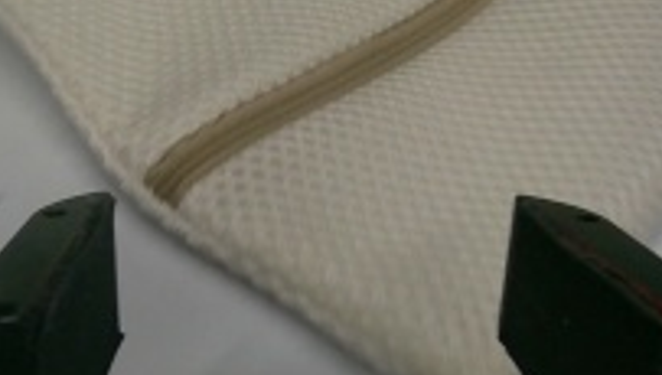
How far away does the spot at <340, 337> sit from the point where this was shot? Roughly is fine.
The depth is 0.14 m.
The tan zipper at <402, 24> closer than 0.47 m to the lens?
yes
